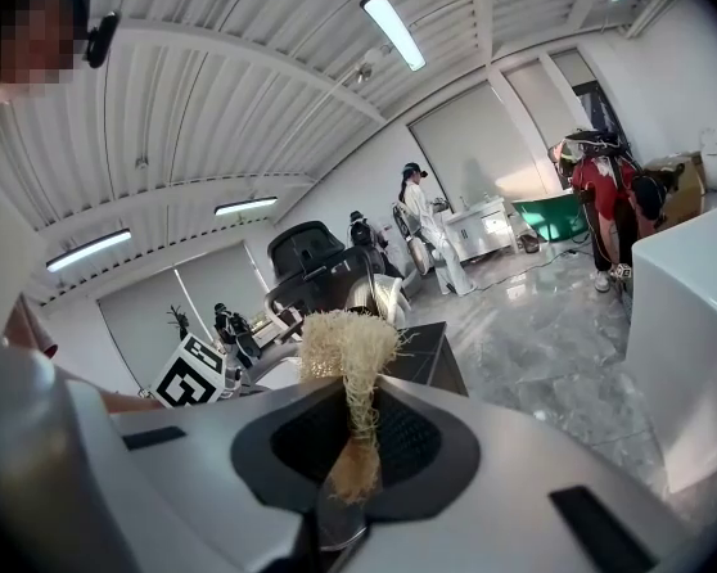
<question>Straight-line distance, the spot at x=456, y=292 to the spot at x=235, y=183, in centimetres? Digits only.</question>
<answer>355.3</answer>
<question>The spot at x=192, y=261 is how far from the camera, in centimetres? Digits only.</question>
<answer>346.1</answer>
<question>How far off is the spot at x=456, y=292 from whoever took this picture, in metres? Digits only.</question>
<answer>2.122</answer>
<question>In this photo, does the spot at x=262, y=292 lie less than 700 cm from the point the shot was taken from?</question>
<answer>yes</answer>
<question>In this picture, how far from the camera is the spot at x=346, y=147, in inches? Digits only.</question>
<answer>123.9</answer>
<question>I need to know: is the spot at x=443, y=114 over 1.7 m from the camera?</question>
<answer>yes</answer>
